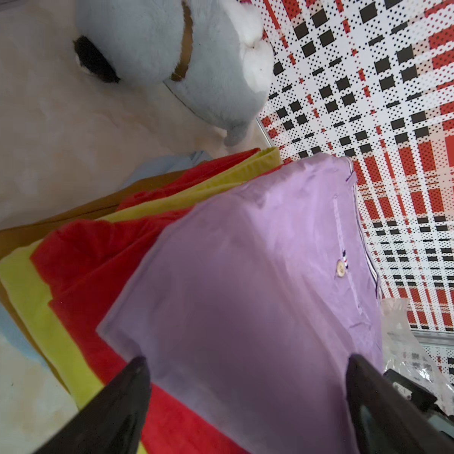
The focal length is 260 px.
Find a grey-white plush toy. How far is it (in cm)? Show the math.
Location: (193, 44)
Edge pixels: (91, 73), (272, 73)
Size in the image = 272 - 91 = 181 px
True size: about 21.8 cm
Depth = focal length * true size / size in the image = 260 * 21.8 / 181 = 31.3 cm
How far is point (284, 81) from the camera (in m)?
0.517
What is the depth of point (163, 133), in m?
0.349
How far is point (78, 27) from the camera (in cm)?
25.6
